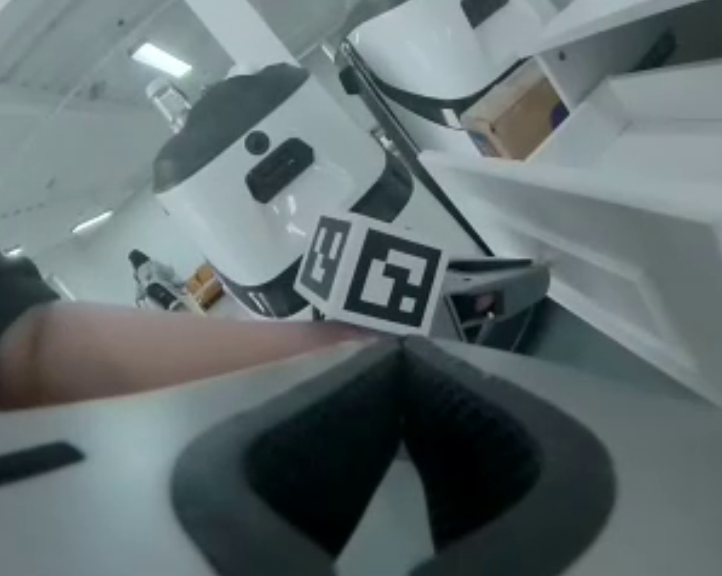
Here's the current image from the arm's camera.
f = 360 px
The distance between the lens and the surface at <655, 6> is 187 mm.
Seen from the camera, the surface at <551, 187> lies at a depth of 194 mm.
In this photo, of the surface at <420, 274> and the surface at <90, 289>, the one closer to the camera is the surface at <420, 274>.
Seen from the camera, the surface at <682, 18> lies at a depth of 365 mm.
